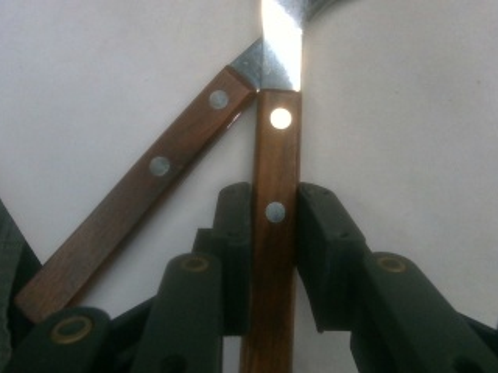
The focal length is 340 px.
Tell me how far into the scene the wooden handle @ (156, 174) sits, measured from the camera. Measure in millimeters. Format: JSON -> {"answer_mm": 104}
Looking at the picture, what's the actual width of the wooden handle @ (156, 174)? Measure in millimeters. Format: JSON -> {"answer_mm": 13}
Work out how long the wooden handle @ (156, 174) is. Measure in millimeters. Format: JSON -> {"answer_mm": 94}
